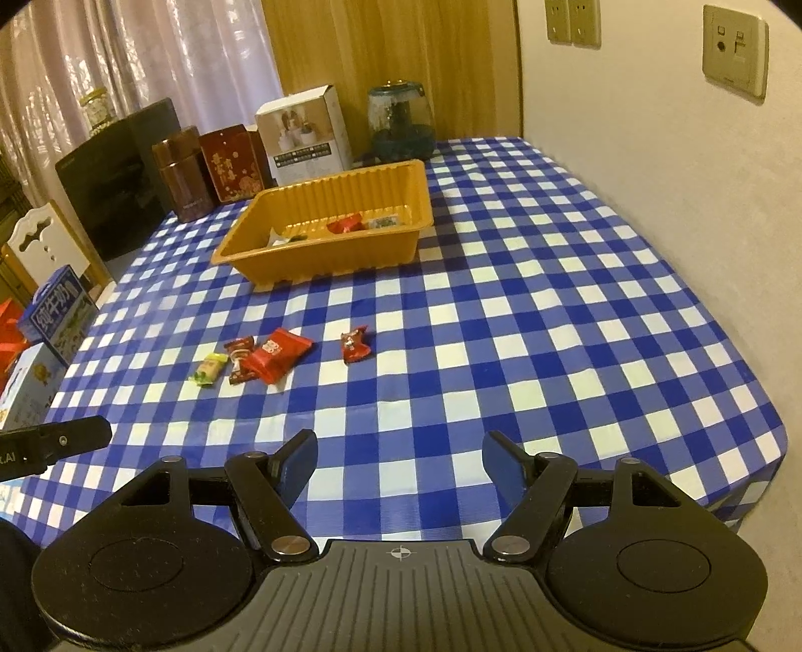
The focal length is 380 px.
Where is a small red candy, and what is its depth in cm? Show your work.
Position in the image: (355, 344)
Edge pixels: (352, 330), (359, 361)
Apparent size = √((359 - 352)² + (361 - 330)²) = 32 px
Physical size ≈ 3.0 cm
Depth = focal length · physical size / apparent size = 380 · 3.0 / 32 = 35.6 cm
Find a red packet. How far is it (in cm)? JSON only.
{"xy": [276, 355], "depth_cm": 34.1}
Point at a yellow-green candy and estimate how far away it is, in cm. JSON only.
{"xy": [209, 370], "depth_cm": 35.6}
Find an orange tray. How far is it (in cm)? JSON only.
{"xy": [326, 261], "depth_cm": 43.2}
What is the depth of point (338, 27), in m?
0.529
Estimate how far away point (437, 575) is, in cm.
5.1
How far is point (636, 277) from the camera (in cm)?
37.1
